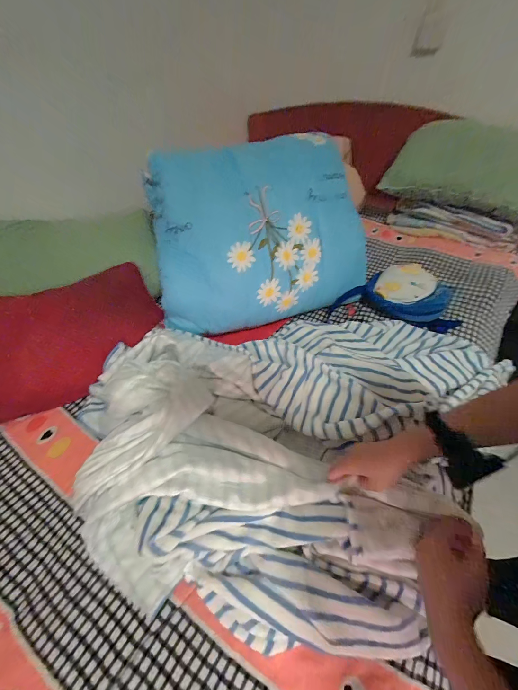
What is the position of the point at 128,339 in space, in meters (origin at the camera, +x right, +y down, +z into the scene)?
(-0.432, -0.018, 0.873)

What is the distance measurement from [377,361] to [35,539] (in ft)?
2.78

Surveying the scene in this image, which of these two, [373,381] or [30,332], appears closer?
[373,381]

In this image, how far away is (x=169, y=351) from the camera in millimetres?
735

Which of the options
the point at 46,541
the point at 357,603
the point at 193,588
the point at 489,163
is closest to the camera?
the point at 357,603

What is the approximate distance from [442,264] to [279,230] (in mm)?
738

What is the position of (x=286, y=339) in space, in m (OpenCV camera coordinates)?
(0.081, -0.017, 0.779)

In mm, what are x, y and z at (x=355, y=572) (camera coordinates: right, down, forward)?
(159, 375, 436)

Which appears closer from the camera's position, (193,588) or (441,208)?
(193,588)

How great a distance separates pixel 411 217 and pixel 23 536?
5.204 feet

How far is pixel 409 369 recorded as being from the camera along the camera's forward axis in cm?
66.7

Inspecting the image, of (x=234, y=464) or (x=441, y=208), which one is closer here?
(x=234, y=464)

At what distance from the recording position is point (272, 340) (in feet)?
2.49

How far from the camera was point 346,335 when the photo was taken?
29.75 inches

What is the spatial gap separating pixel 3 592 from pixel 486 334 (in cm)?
132.0

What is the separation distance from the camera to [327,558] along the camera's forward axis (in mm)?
448

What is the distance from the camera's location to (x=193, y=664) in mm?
420

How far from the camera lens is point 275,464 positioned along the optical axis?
522mm

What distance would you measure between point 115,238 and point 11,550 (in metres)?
1.21

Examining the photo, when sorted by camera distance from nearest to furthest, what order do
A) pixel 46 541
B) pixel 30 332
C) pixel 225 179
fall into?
pixel 46 541 → pixel 225 179 → pixel 30 332

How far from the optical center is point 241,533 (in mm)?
470

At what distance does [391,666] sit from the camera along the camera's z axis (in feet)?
1.34

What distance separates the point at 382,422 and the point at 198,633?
1.577ft
